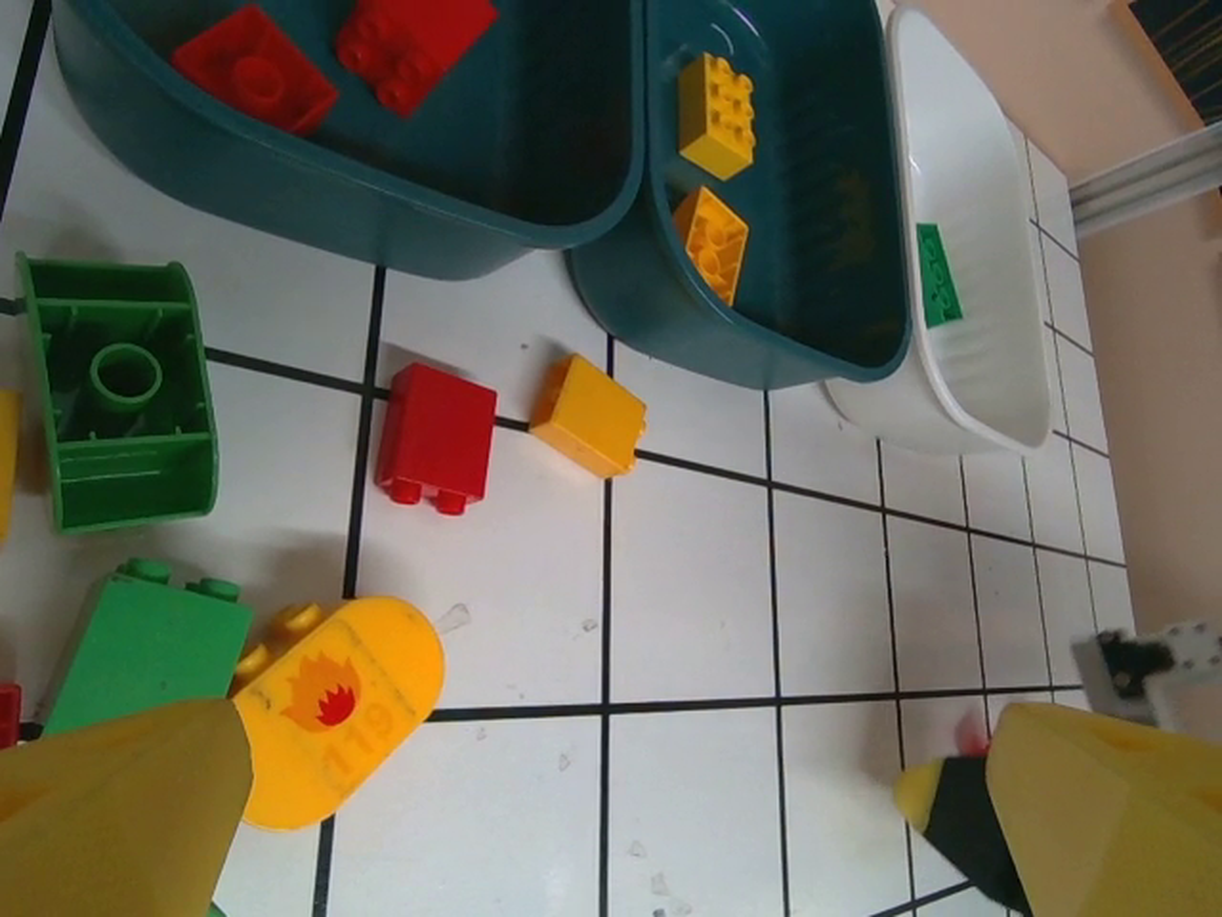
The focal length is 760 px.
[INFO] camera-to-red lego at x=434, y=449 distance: 9 inches
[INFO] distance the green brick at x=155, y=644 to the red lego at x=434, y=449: 4 inches
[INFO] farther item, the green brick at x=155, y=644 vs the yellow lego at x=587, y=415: the yellow lego
